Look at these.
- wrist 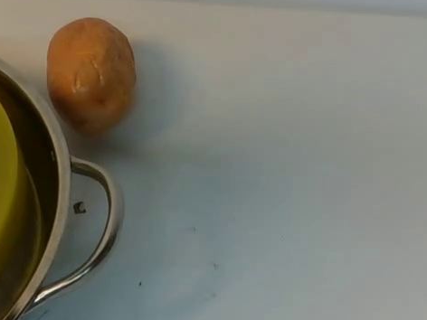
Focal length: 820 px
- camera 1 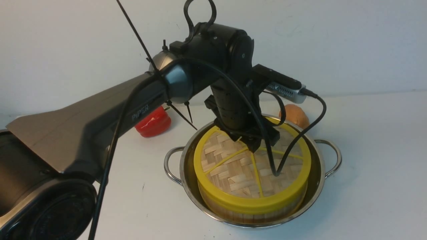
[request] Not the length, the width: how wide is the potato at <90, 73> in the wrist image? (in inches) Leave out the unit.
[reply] 2.4
